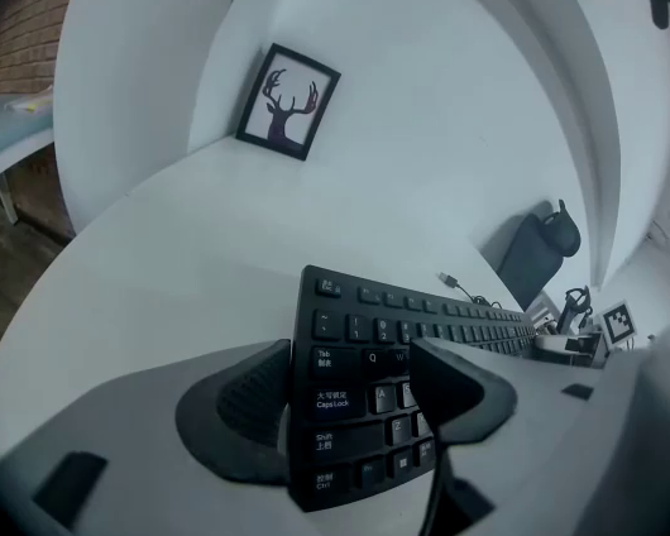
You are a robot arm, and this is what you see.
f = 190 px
Which is at a greater distance from the camera, pixel x=497, y=231 or pixel x=231, y=96?
Answer: Pixel x=497, y=231
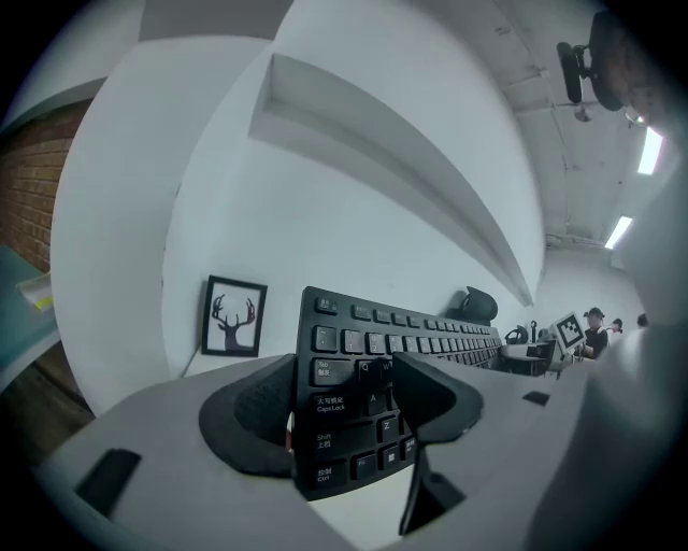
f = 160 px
Which is at a greater distance from the camera, pixel x=426, y=320 or pixel x=378, y=167?
Answer: Pixel x=378, y=167
